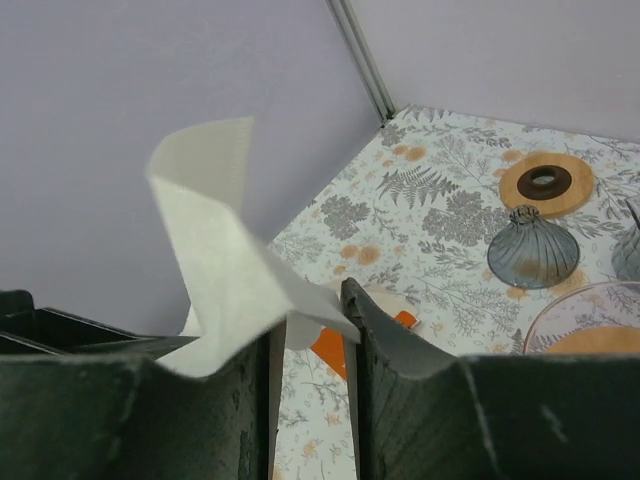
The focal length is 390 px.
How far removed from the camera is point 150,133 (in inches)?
25.55

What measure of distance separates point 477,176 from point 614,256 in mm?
248

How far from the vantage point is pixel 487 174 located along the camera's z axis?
63.6 cm

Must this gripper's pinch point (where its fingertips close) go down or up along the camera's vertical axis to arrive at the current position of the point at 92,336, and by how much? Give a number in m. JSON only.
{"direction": "down", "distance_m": 0.019}

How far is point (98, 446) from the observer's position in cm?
3.0

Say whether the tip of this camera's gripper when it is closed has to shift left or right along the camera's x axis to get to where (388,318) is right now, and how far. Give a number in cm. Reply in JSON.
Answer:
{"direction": "right", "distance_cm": 2.1}

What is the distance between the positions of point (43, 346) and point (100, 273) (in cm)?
62.2

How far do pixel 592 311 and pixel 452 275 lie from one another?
0.170m

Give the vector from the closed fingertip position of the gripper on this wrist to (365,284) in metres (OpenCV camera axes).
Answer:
(0.076, 0.050, 0.470)

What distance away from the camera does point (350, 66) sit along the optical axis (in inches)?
32.52

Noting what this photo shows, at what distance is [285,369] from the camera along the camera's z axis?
593mm

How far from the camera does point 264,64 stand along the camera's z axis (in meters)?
0.718

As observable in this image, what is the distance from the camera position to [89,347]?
5.45 inches

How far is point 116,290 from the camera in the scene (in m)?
0.713

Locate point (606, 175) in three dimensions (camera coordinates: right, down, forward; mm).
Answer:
(398, -91, 535)

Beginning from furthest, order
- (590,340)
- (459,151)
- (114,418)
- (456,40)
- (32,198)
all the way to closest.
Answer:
(459,151), (456,40), (32,198), (590,340), (114,418)

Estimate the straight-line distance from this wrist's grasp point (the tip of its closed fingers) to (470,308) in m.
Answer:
0.422

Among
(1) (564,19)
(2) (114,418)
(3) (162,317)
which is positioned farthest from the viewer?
(3) (162,317)

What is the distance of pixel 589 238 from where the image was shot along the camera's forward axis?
49.4 cm

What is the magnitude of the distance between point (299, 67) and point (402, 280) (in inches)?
18.20

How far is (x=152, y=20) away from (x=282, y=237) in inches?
16.71

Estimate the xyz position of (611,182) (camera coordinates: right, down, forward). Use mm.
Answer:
(398, -80, 526)

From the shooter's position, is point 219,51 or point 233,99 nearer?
point 219,51

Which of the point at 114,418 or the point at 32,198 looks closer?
the point at 114,418

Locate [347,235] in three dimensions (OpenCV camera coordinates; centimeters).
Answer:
(5.2, -1.1, 70.6)

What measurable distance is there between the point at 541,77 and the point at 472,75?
0.120 metres

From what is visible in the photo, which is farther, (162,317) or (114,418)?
(162,317)
